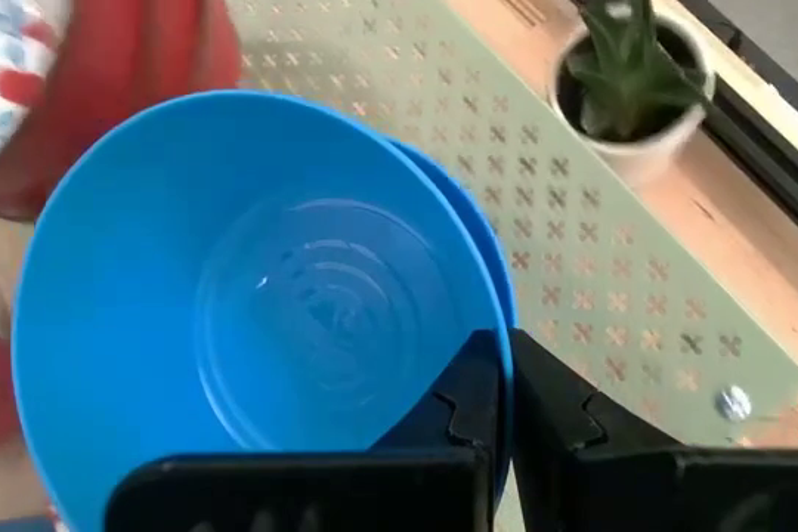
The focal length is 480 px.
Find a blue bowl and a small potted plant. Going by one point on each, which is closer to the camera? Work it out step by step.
Blue bowl: pixel (259, 296), depth: about 14.5 cm
Small potted plant: pixel (633, 74), depth: about 22.1 cm
Depths: 14.5 < 22.1
Closer: blue bowl
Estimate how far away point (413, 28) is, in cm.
18.9
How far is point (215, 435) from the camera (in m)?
0.140
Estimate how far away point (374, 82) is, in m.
0.191
